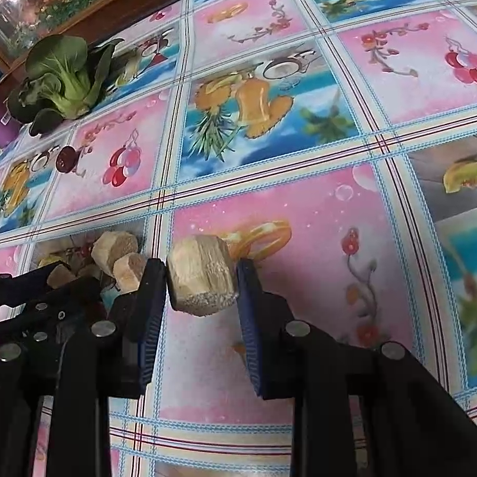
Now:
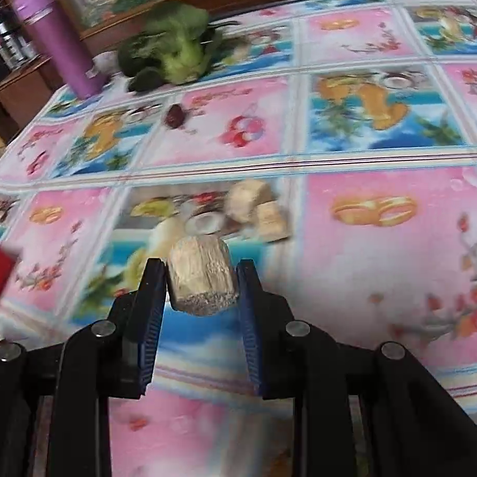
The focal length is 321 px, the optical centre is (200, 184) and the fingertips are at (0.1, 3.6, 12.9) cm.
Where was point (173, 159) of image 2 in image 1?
[66, 207]
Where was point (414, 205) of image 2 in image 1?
[289, 229]
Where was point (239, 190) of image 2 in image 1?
[97, 248]
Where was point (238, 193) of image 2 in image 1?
[97, 251]
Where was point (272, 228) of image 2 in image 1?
[128, 285]
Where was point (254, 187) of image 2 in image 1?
[109, 243]
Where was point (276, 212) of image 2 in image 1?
[129, 267]
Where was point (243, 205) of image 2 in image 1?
[104, 262]
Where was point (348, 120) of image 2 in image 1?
[222, 132]
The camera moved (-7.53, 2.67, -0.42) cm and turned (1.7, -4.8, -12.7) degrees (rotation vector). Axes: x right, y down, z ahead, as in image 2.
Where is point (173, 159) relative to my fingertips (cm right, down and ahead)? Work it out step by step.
Match in image 1: (66, 207)
Lens distortion: too large to triangulate
Depth ≈ 27.9 cm
Right of the camera = (x - centre x) * depth / focal length = (173 - 200) * 27.9 / 321 = -2.3 cm
Down from the camera = (y - centre y) * depth / focal length = (159 - 184) * 27.9 / 321 = -2.2 cm
From the fingertips = (right, down, depth) - fingertips = (-2.3, -2.2, 27.9) - (0.1, 3.6, 12.9) = (-2.4, -5.8, 15.0) cm
Is that point where the fingertips would close? no
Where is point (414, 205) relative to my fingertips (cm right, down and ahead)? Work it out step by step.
Match in image 1: (289, 229)
Lens distortion: too large to triangulate
Depth ≈ 15.9 cm
Right of the camera ≈ 12.7 cm
Down from the camera ≈ 1.2 cm
From the fingertips = (right, down, depth) - fingertips = (12.7, 1.2, 15.9) - (0.1, 3.6, 12.9) = (12.6, -2.4, 3.0) cm
Is that point where the fingertips would close? no
